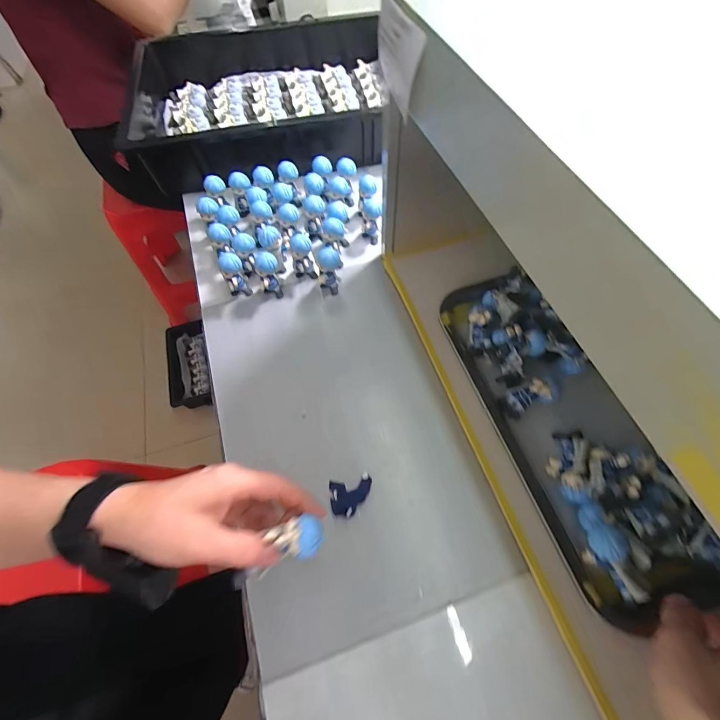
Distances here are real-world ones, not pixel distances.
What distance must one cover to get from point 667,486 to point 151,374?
1.854 metres

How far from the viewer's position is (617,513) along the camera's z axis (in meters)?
0.312

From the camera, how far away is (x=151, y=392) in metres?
1.683

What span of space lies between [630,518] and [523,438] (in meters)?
0.101

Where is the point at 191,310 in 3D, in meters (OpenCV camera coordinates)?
(-0.606, -0.177, 1.266)

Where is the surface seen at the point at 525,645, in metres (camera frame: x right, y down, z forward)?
(0.139, 0.240, 0.297)

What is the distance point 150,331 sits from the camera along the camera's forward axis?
1.618 m

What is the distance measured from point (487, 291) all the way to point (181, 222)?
3.511 feet

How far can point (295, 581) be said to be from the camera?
318 millimetres

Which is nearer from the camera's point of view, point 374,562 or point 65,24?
point 374,562

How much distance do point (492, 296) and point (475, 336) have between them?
6.0 centimetres

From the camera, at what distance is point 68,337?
1.655 m

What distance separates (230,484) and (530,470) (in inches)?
10.75

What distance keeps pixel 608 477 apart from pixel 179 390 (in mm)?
1282

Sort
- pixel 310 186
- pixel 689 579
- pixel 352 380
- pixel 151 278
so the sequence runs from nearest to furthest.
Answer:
pixel 689 579, pixel 352 380, pixel 310 186, pixel 151 278

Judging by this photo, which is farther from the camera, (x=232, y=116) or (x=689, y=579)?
(x=232, y=116)

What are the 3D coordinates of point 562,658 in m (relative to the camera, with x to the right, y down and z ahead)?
(0.168, 0.248, 0.293)

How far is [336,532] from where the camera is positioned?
33.7 centimetres

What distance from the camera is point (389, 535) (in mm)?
337

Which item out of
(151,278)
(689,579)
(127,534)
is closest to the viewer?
(127,534)

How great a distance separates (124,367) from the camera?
5.528 feet

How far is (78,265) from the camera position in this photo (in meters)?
1.560
